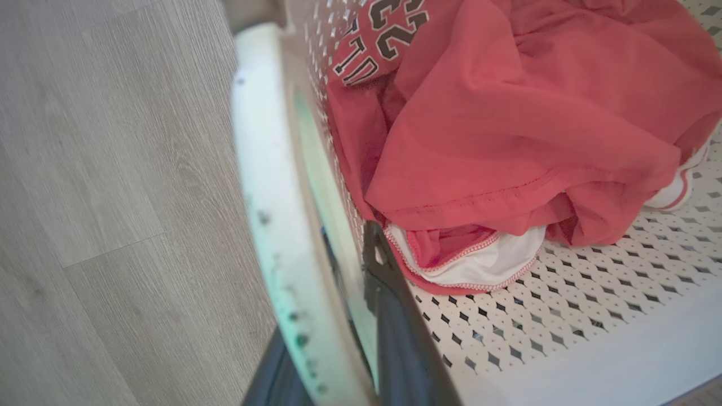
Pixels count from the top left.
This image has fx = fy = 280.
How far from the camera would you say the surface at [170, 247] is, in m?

0.426 metres

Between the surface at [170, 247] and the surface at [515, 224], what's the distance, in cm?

47.6 centimetres

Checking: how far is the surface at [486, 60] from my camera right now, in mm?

107 millimetres

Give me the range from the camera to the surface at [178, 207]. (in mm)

417 millimetres

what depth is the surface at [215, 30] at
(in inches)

15.2 inches

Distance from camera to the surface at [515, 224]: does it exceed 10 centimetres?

Yep

